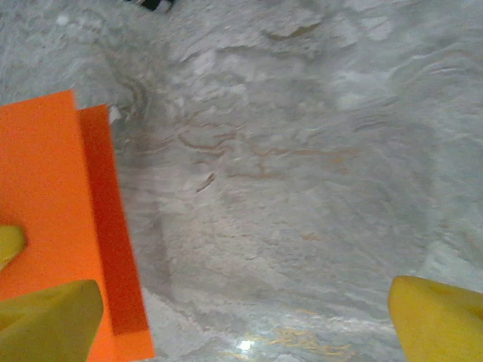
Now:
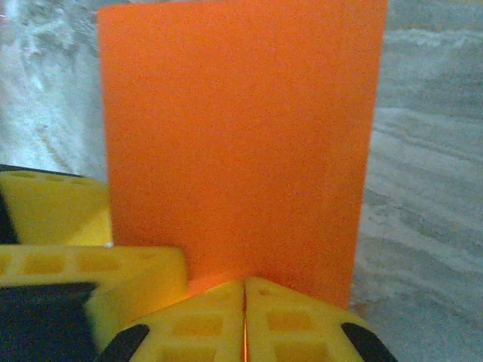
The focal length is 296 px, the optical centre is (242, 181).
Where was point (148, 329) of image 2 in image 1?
on the gripper
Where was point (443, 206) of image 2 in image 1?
[160, 188]
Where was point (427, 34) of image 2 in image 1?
[149, 151]
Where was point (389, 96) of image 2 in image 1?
[147, 165]
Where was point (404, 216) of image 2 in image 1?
[155, 193]
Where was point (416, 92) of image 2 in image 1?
[151, 163]
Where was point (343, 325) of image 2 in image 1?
on the gripper
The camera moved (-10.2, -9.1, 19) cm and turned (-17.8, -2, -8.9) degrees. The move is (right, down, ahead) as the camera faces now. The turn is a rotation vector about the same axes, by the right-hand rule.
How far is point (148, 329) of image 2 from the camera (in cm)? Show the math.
Match in image 1: it moves with the camera, so can't triangulate
Estimated depth ≈ 6.2 cm
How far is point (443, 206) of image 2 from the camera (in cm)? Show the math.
Match in image 1: (160, 188)
Lens distortion: small
Corrected for the turn = (160, 188) rotated by (17.8, 2, 8.9) degrees = (175, 82)
Parallax in x = 175 − 443 = -268 px
Pixels from centre = 175 − 242 = -67 px
Depth = (focal length × move right − pixels from centre × move ahead) / parallax = (296 × (-10.2) − (-67) × 19) / (-268) = (-3019.2 − (-1273)) / (-268) = -1746.2 / (-268) = 6.5 cm
